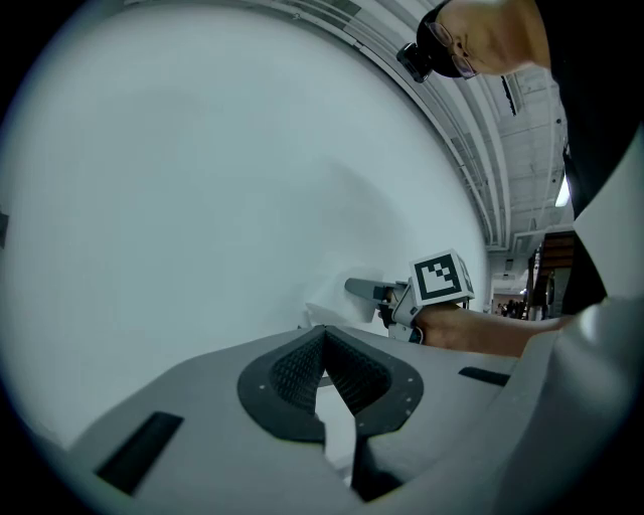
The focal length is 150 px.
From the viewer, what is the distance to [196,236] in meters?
0.209

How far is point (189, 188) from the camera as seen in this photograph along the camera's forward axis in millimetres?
200

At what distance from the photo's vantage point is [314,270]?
1.037 ft

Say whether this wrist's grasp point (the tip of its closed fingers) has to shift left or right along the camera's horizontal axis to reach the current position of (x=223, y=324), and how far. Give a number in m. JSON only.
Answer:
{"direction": "left", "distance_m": 0.183}

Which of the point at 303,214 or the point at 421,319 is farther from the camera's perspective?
the point at 303,214

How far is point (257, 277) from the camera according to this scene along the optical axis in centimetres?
26.0

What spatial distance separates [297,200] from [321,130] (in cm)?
22.3

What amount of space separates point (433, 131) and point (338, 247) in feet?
4.426

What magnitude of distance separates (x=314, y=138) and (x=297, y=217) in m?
0.218

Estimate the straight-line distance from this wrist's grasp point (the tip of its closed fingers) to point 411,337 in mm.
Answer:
140

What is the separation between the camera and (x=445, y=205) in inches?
29.08

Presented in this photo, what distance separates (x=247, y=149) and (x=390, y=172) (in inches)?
17.75

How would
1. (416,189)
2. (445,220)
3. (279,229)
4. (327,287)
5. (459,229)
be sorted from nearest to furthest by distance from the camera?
1. (279,229)
2. (327,287)
3. (416,189)
4. (445,220)
5. (459,229)

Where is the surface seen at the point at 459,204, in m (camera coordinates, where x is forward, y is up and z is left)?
(0.944, 0.415, -1.094)

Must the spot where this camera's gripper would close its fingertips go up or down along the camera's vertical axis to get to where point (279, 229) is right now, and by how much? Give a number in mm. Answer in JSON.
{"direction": "up", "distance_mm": 104}

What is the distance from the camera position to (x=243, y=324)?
0.243m

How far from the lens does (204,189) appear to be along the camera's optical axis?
0.213m

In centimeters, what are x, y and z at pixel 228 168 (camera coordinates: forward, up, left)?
(23.2, 16.3, 17.4)

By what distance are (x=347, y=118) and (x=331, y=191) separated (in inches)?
11.47

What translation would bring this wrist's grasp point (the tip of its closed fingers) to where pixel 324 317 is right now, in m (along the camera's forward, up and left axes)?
(0.198, -0.076, 0.005)

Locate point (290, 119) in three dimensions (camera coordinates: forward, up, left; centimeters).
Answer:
(28.8, 33.1, 7.9)

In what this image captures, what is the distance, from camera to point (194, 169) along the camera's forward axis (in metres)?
0.201

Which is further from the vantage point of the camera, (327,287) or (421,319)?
(327,287)

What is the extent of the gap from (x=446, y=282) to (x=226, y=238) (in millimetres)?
332

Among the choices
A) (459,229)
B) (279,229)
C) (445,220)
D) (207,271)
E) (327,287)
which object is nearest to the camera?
(207,271)

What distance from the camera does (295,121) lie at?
0.294 m
